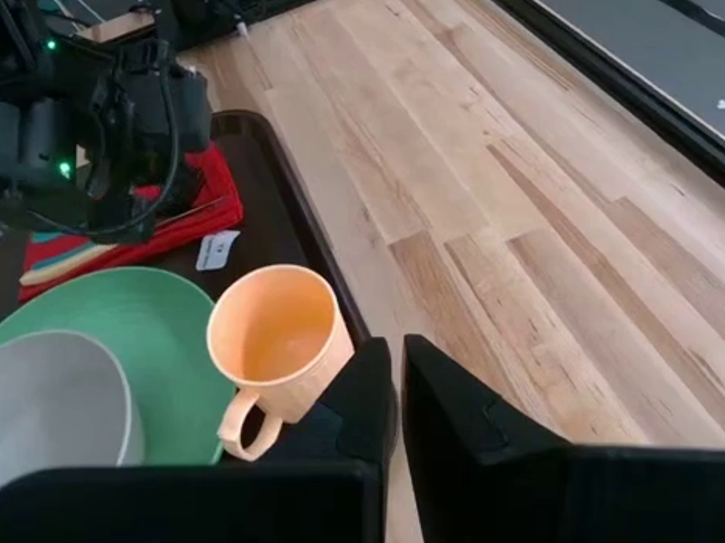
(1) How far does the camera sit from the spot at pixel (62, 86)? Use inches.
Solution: 12.3 in
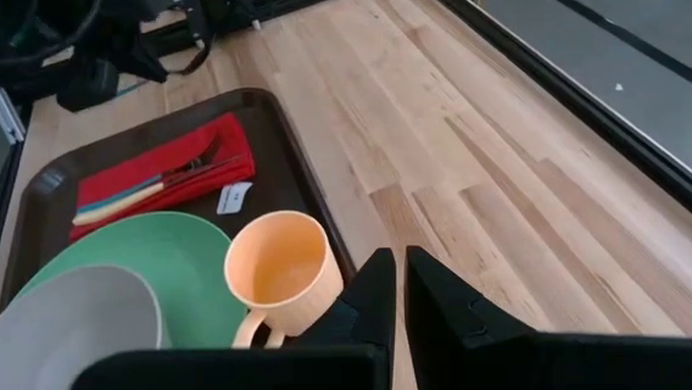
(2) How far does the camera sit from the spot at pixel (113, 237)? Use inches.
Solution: 17.7 in
